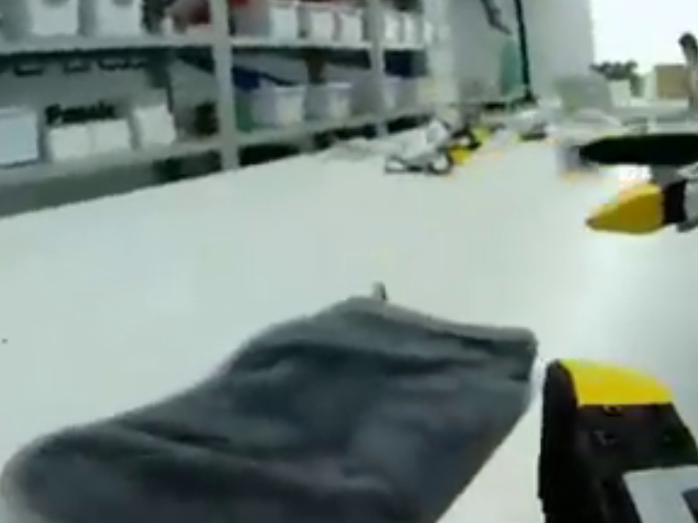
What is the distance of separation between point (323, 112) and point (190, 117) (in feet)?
3.247

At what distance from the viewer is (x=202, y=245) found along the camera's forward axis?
0.755 meters

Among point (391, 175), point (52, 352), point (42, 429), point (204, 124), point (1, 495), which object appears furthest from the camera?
point (204, 124)

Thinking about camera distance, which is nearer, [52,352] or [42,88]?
[52,352]

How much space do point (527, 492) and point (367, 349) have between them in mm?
160

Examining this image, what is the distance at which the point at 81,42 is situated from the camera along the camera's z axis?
191.9cm

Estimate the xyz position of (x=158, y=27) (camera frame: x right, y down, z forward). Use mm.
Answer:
(-1105, -1366, 2645)

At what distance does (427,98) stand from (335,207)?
430.3 centimetres

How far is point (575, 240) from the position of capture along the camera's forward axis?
67.7 cm

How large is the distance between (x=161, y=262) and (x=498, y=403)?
1.667ft

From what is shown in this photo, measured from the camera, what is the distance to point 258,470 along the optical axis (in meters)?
0.255

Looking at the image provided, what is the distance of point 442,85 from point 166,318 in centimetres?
523.9

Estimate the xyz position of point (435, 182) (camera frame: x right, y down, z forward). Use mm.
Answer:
(191, -166, 1112)

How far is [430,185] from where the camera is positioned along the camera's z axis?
1.095 metres

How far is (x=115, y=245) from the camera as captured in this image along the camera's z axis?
0.751 meters

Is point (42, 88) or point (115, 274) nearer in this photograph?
point (115, 274)

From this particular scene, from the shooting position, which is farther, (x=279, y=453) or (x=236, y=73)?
(x=236, y=73)

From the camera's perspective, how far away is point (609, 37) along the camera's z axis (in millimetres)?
5068

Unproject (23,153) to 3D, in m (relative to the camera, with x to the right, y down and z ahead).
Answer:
(-1.592, -0.476, 2.115)

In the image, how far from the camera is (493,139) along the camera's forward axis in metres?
1.525

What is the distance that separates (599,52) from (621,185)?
5.368m

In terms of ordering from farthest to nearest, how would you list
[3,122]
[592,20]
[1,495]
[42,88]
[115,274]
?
1. [592,20]
2. [42,88]
3. [3,122]
4. [115,274]
5. [1,495]

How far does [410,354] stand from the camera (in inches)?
14.82
